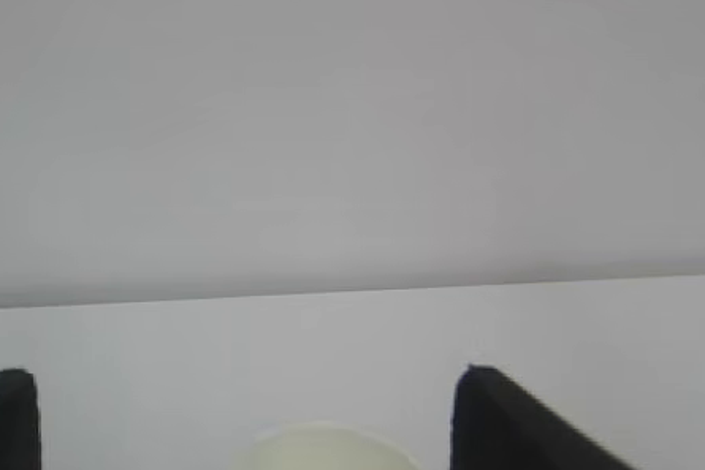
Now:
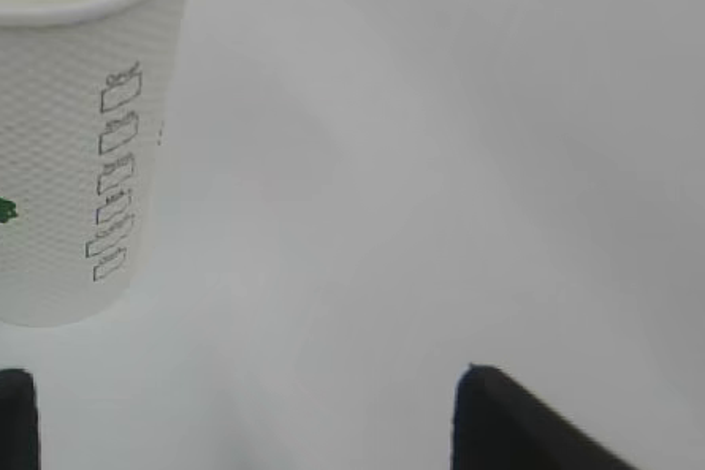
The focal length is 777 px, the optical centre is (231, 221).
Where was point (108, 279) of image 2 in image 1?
out of view
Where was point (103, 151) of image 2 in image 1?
out of view
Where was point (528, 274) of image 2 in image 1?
out of view
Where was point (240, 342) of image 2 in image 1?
out of view
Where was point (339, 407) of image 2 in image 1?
out of view
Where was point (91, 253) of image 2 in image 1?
out of view
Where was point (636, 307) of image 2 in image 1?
out of view
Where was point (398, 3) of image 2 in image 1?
[606, 428]
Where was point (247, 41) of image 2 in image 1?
hidden
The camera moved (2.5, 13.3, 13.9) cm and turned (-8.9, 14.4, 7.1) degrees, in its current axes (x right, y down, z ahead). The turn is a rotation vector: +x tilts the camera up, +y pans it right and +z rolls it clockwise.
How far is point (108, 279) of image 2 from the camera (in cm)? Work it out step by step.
In image 1: out of view, so can't triangulate
Estimated depth ≈ 23.7 cm
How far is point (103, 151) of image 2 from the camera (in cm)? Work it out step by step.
In image 1: out of view, so can't triangulate
Estimated depth ≈ 18.9 cm
